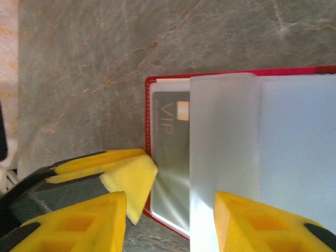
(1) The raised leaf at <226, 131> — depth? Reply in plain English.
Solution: The raised leaf at <226, 131> is at a depth of 9.7 cm.
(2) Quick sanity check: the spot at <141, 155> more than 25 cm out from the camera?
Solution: Nope
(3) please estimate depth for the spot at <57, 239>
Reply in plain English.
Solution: The estimated depth of the spot at <57, 239> from the camera is 5.8 cm.
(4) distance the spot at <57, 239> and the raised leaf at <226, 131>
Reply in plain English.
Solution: The real-world distance between the spot at <57, 239> and the raised leaf at <226, 131> is approximately 7.6 cm.
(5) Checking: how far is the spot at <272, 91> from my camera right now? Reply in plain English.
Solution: From the lens, the spot at <272, 91> is about 9.0 cm away.
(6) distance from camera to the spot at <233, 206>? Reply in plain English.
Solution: The distance from the camera to the spot at <233, 206> is 7.5 cm.
